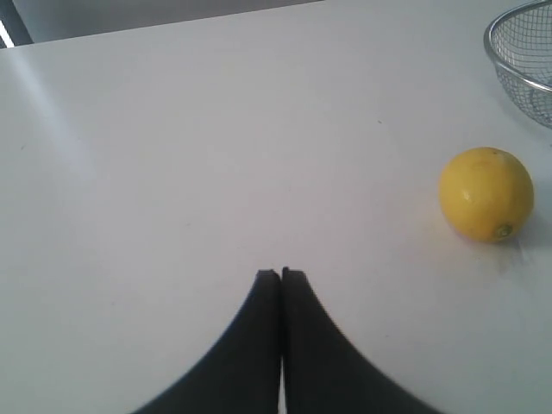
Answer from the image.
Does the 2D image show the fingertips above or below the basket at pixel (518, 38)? Below
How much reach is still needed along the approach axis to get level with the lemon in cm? 13.7 cm
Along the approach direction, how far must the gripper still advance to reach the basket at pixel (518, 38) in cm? 33.1 cm
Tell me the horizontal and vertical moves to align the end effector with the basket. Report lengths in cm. Right 23.0 cm, up 6.2 cm
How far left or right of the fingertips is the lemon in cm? Right 12.3 cm
